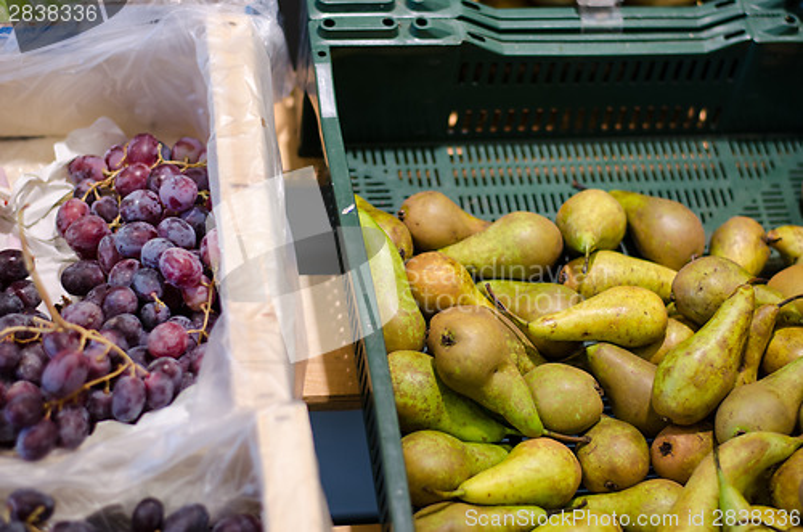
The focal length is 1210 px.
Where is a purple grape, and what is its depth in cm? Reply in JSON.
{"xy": [65, 373], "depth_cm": 69.8}
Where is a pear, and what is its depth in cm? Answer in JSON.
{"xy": [604, 319], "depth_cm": 85.6}
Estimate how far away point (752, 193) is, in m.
1.055
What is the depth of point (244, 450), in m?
0.702
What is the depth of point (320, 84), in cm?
92.7
